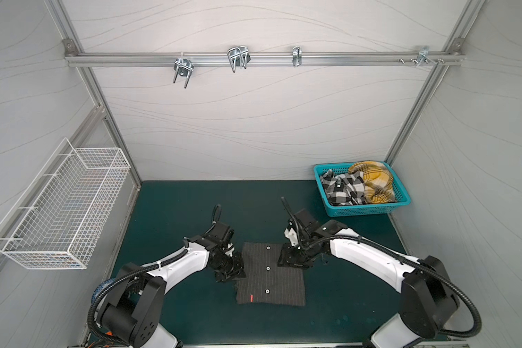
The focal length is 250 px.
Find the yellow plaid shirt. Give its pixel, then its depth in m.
(378, 178), 1.081 m
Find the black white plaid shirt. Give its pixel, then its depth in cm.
(346, 189), 108.6 cm
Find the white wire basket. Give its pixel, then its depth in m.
(59, 221), 0.697 m
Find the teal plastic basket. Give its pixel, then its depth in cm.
(402, 198), 106.8 cm
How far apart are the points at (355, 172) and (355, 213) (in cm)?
19.1
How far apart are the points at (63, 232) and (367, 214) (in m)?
1.086
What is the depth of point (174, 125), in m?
1.046
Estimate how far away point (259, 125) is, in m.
1.035
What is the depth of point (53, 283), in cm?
72.6
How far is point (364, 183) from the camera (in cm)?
110.5
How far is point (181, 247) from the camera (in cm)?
60.7
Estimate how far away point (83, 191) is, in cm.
76.7
